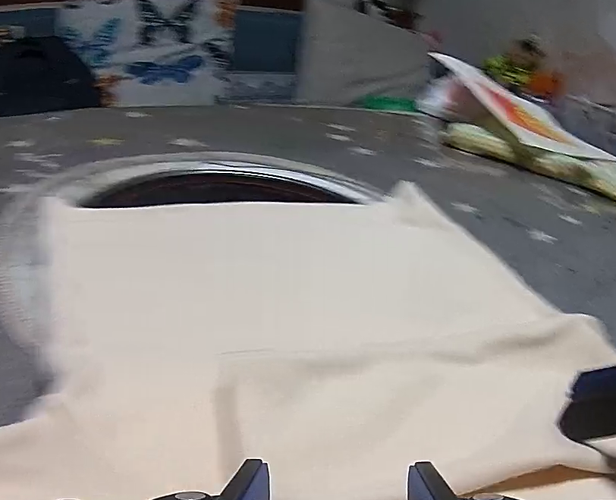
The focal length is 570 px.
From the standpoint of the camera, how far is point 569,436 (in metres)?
0.214

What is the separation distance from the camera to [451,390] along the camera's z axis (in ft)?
0.772

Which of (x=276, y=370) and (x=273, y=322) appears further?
(x=273, y=322)

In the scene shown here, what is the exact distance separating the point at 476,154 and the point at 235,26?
1.537 metres

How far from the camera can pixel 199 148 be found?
1.710 feet

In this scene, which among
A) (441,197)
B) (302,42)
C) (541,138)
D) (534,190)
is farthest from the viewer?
(302,42)

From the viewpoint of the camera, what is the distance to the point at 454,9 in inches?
93.51

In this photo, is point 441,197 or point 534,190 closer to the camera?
point 441,197

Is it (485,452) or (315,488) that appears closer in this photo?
(315,488)

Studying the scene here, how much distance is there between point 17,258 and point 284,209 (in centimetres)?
18.7

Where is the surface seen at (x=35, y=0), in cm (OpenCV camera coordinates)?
(-107.1, -102.1, 189.6)

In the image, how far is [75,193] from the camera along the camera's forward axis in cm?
40.1

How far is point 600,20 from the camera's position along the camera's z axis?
175.5 centimetres

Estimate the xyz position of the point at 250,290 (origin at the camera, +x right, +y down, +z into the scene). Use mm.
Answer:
(-31, 22, 301)

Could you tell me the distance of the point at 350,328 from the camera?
0.930 feet

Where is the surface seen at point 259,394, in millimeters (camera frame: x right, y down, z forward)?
(-19, 55, 211)

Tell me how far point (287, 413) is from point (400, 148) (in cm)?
46.6

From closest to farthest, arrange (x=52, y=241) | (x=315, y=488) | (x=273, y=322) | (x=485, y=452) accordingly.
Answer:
(x=315, y=488)
(x=485, y=452)
(x=273, y=322)
(x=52, y=241)

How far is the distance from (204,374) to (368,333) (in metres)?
0.090

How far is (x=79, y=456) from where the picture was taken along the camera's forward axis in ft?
0.581

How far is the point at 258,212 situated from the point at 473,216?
187 millimetres

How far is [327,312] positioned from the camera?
0.966 feet

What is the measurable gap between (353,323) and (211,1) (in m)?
1.826
